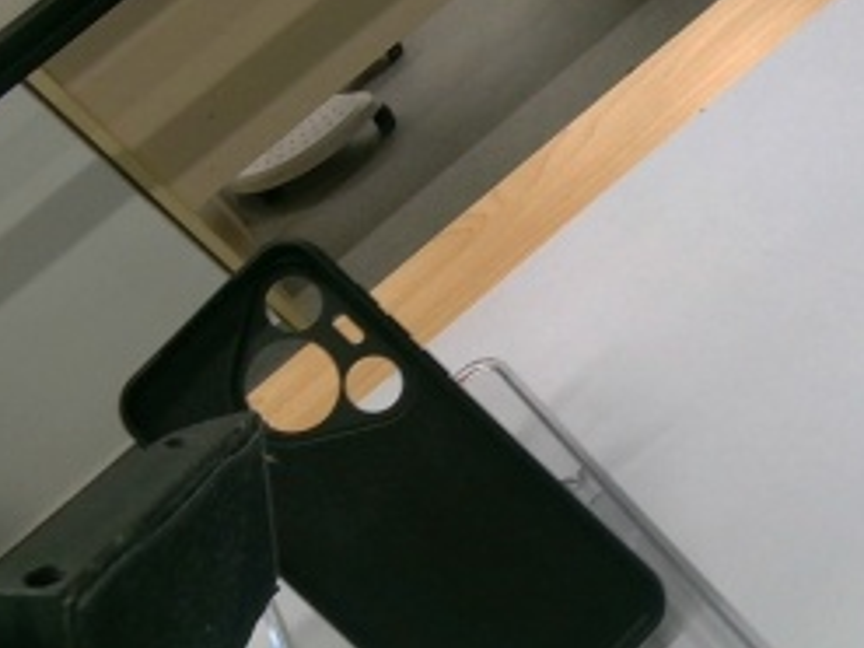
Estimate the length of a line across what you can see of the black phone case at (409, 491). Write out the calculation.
Real span ≈ 7.7 cm
Opposite edges: (307, 597), (485, 413)
Apparent span = sqrt((485 - 307)^2 + (597 - 413)^2) = 256 px
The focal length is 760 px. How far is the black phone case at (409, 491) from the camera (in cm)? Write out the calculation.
Distance = focal length * real span / apparent span = 760 * 7.7 / 256 = 22.9 cm
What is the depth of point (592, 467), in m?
0.285
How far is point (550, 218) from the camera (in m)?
0.412
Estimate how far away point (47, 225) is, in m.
1.150
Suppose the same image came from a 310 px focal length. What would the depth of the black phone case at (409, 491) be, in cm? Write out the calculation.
Distance = focal length * real span / apparent span = 310 * 7.7 / 256 = 9.3 cm
